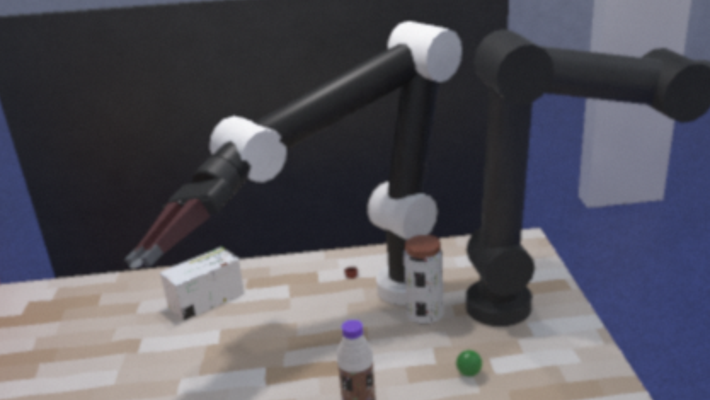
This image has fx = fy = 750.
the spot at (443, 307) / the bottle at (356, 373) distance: 0.31 m
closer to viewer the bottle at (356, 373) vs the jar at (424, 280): the bottle
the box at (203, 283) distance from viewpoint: 1.38 m
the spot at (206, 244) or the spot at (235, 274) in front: the spot at (235, 274)
